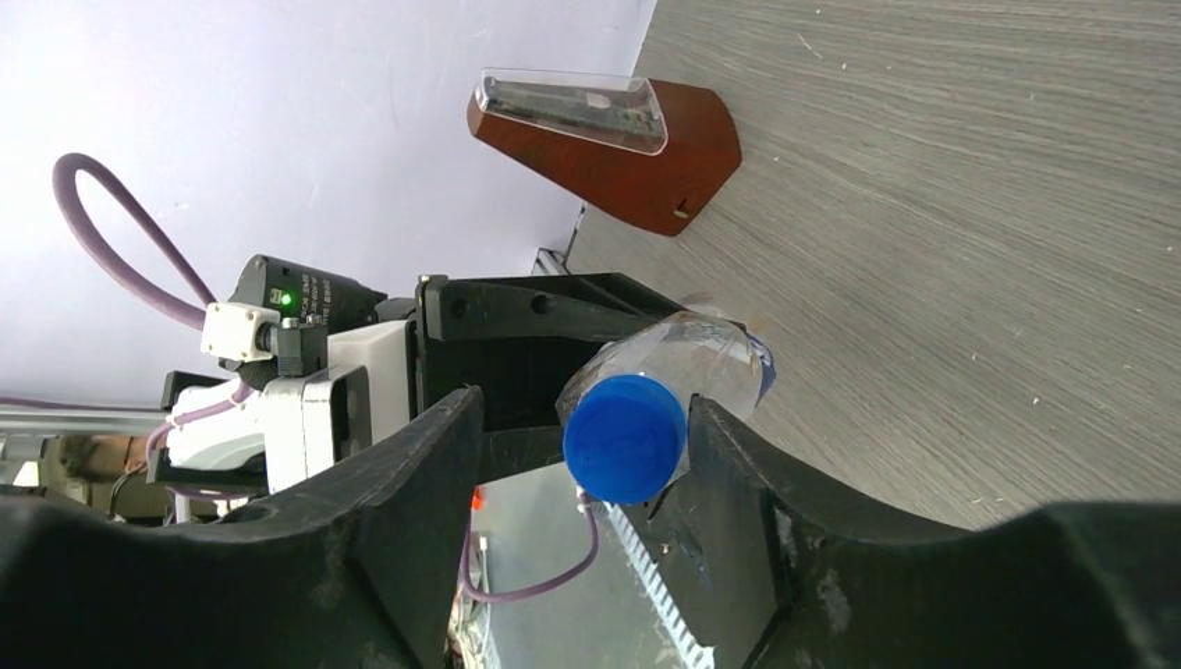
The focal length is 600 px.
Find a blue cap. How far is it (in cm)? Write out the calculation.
Location: (626, 425)
Edge pixels: (595, 497), (654, 379)
Apparent size = sqrt((654 - 595)^2 + (497 - 379)^2) = 132 px
True size ≈ 3.3 cm
Distance = focal length * true size / apparent size = 600 * 3.3 / 132 = 15.0 cm
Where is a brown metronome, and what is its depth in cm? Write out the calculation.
Location: (626, 138)
Edge pixels: (469, 118), (732, 171)
Apparent size = sqrt((732 - 469)^2 + (171 - 118)^2) = 268 px
True size ≈ 20.5 cm
Distance = focal length * true size / apparent size = 600 * 20.5 / 268 = 45.9 cm
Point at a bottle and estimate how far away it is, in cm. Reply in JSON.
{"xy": [691, 356], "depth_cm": 21.2}
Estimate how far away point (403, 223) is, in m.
0.717
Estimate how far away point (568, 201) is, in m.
0.767
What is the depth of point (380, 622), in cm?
7.8
